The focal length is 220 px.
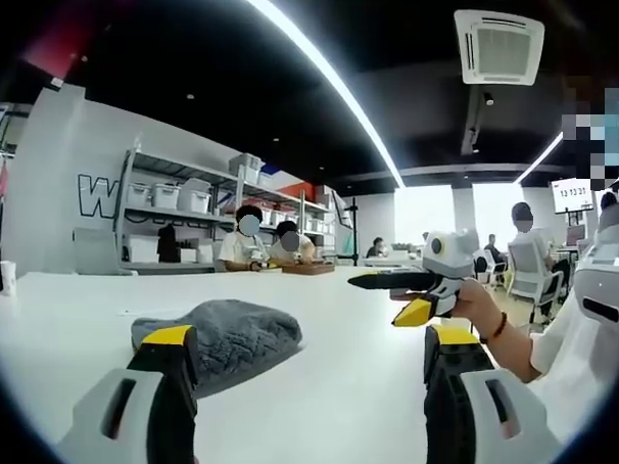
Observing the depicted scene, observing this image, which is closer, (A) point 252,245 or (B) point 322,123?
(A) point 252,245

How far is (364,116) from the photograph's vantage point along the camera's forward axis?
2.370m

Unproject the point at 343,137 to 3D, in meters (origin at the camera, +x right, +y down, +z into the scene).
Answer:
(0.595, -1.642, 3.479)

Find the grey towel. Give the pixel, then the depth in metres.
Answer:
(225, 339), 0.229 metres

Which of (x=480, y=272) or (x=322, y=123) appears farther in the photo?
(x=480, y=272)

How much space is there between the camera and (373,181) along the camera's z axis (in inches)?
227.94

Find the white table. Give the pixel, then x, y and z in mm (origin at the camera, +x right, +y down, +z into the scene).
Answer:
(335, 398), at (30, 187, 190)

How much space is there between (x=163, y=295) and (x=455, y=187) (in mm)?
6539

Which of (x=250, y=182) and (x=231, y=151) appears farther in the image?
(x=231, y=151)

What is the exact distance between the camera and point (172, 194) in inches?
73.88

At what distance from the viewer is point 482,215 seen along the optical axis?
4.451 meters

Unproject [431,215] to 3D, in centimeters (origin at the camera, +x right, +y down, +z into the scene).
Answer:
(335.5, -46.5, 526.3)

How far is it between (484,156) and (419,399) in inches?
216.44

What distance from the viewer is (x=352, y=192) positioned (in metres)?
6.362

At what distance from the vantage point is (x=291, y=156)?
13.422ft

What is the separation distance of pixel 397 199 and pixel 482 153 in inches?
112.12

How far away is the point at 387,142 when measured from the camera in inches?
143.12

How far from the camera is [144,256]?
5.835 feet

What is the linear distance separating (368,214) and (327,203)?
4.999ft

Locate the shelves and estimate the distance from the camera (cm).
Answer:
[183, 215], 199.3 cm
